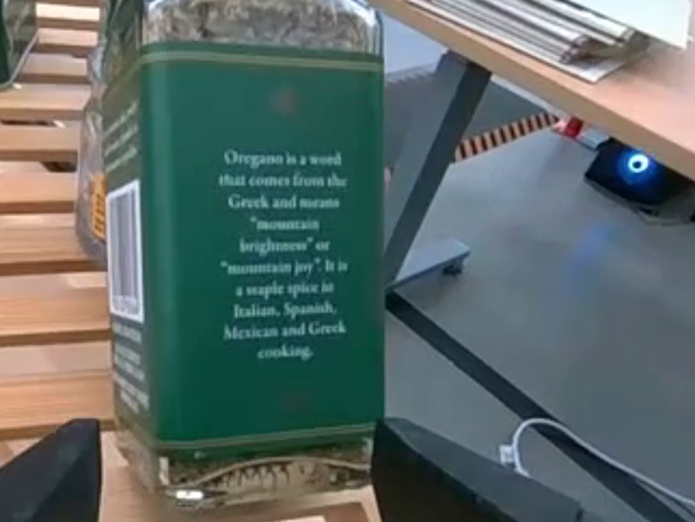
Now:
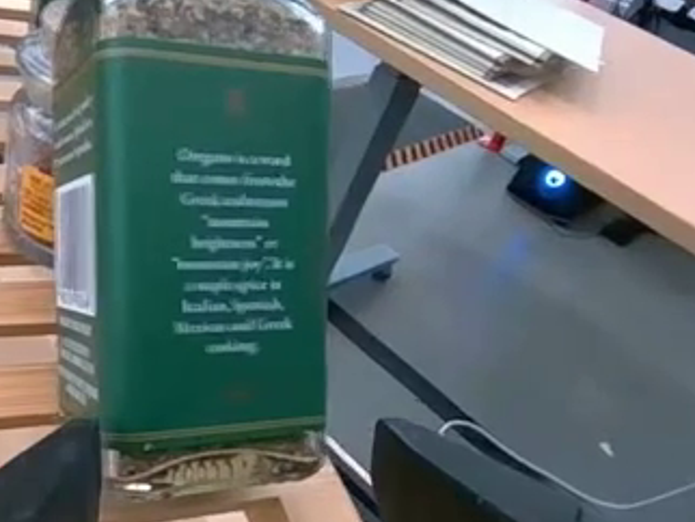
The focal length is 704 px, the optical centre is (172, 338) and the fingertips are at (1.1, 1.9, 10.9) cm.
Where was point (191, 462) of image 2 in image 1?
[245, 470]
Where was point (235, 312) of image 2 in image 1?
[286, 316]
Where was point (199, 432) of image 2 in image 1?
[252, 439]
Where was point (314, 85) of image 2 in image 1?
[364, 79]
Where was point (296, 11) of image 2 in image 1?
[346, 5]
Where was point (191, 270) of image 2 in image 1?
[240, 274]
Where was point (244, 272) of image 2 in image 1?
[296, 275]
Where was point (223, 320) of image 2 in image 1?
[274, 324]
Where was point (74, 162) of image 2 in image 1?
[121, 169]
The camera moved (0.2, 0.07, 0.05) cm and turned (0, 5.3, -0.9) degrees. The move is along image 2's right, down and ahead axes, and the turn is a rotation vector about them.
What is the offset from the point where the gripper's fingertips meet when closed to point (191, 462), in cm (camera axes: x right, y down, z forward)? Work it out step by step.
In image 1: (245, 470)
Lens distortion: too large to triangulate
Estimated depth ≈ 11.8 cm
Right of the camera = (x − centre x) × depth / focal length = (191 − 172) × 11.8 / 704 = 0.3 cm
Down from the camera = (y − centre y) × depth / focal length = (462 − 338) × 11.8 / 704 = 2.1 cm
Offset = (right, down, depth) − fingertips = (0.3, 2.1, 11.8) − (1.1, 1.9, 10.9) = (-0.8, 0.2, 0.9) cm
Is that point where the fingertips would close? maybe
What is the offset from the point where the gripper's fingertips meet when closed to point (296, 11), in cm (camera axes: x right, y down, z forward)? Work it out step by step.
In image 1: (346, 5)
Lens distortion: too large to triangulate
Estimated depth ≈ 11.6 cm
Right of the camera = (x − centre x) × depth / focal length = (296 − 172) × 11.6 / 704 = 2.0 cm
Down from the camera = (y − centre y) × depth / focal length = (11 − 338) × 11.6 / 704 = -5.4 cm
Offset = (right, down, depth) − fingertips = (2.0, -5.4, 11.6) − (1.1, 1.9, 10.9) = (0.9, -7.3, 0.7) cm
Is that point where the fingertips would close? no
